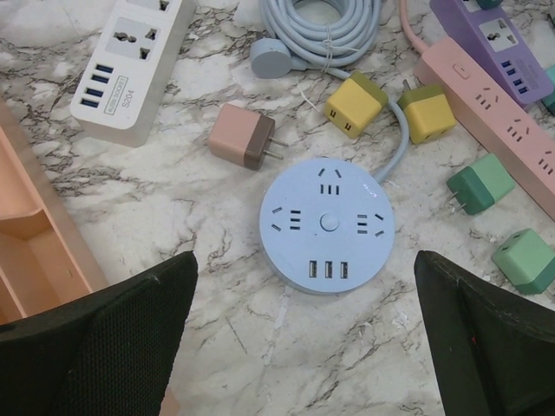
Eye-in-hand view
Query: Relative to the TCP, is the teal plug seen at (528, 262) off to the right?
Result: yes
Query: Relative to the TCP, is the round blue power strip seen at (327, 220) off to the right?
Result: yes
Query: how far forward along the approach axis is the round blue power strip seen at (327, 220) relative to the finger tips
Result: Roughly 10.1 centimetres.
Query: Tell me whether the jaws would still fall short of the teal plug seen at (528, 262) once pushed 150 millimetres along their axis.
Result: no
